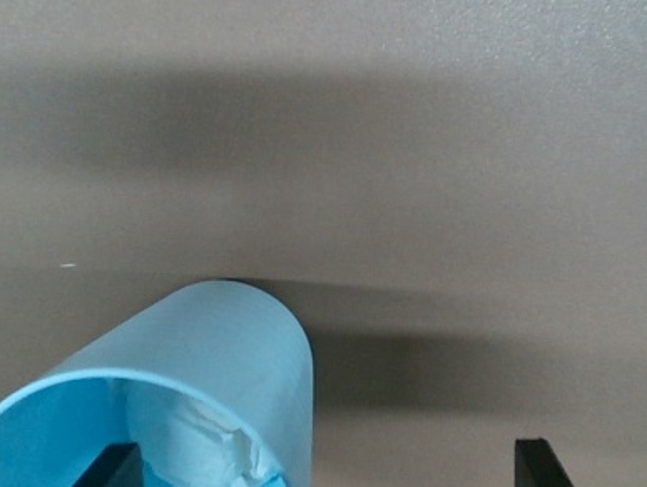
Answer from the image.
Tell me the distance between the camera and point (183, 312). Reply in plain English.
Answer:
About 17.8 centimeters from the camera.
If I drew a straight line from point (636, 293) to point (412, 429), how long would it be? Reply in plain English.
Answer:
~8.4 centimeters
Does point (636, 293) sit beyond the 10 centimeters mark from the camera? Return a boolean.
Answer:
True
Can you tell if point (412, 429) is more than 10 centimeters away from the camera? Return a boolean.
Answer:
True
In this picture, how far from the camera is point (116, 409)? Reply in plain English.
Answer:
20.1 centimeters or so.
Give me the range from the camera to point (420, 414). Reply in plain English.
Answer:
21.4 centimeters or so.
Checking: how far is point (420, 414) from point (183, 312)? Reply in plain English.
Answer:
Roughly 8.7 centimeters.
What depth would a depth sensor at the camera report for point (585, 412)? Reply in plain English.
Answer:
I'd say 20.6 centimeters.
